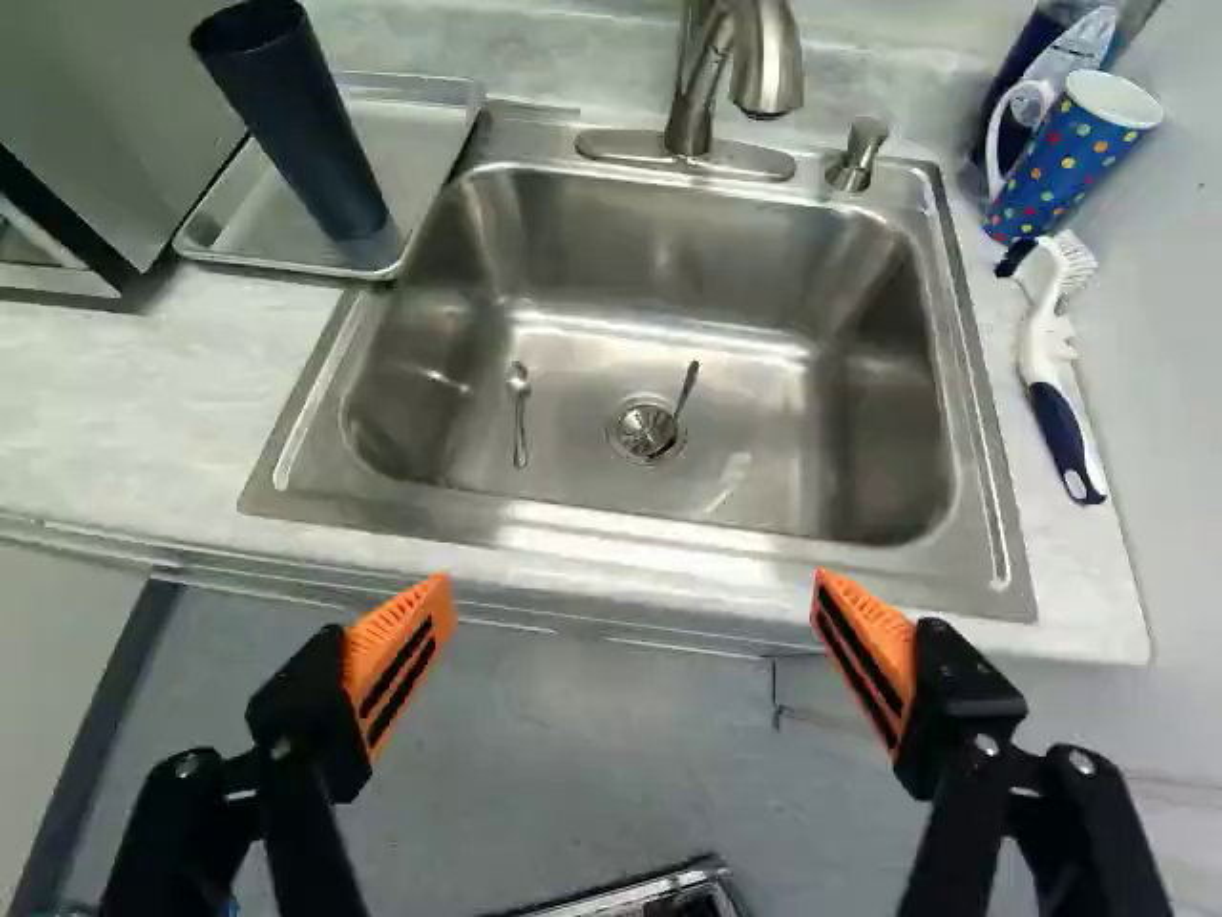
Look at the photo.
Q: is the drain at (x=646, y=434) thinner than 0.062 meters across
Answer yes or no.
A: No.
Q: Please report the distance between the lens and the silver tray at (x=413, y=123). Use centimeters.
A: Somewhere near 50.5 centimeters.
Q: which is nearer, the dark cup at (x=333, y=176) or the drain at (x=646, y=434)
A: Pretty sure it's the dark cup.
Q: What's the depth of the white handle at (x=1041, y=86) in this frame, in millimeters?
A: It's 386 millimeters away.
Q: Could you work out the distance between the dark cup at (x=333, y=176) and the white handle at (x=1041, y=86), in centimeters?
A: Estimated: 61.8 centimeters.
